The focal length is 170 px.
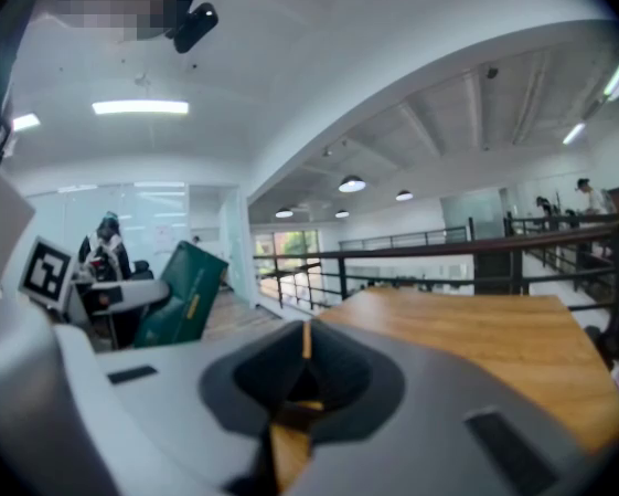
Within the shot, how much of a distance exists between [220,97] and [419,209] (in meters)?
6.931

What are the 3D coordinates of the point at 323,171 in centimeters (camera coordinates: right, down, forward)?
(48.7, -254.5, 522.9)

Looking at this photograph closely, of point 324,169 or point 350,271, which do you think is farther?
point 350,271

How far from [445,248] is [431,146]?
551.5cm

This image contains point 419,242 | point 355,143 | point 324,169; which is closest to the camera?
point 355,143

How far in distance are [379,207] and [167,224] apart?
23.492ft

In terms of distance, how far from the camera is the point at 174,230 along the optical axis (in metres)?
2.283

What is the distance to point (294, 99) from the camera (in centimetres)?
172.1

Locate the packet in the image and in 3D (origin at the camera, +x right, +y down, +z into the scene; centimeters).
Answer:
(183, 294), at (-17.3, 6.6, 19.3)

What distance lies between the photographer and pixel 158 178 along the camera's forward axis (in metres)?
2.104

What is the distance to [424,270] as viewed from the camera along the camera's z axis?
5701mm

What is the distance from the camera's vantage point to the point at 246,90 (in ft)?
6.486

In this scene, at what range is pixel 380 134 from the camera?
3664mm

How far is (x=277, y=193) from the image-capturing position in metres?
6.594

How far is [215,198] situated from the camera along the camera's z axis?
17.144 ft

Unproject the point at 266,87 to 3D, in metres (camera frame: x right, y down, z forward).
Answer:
(-0.733, -2.739, 2.102)

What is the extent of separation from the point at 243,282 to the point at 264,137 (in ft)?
8.930

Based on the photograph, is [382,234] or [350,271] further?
[350,271]
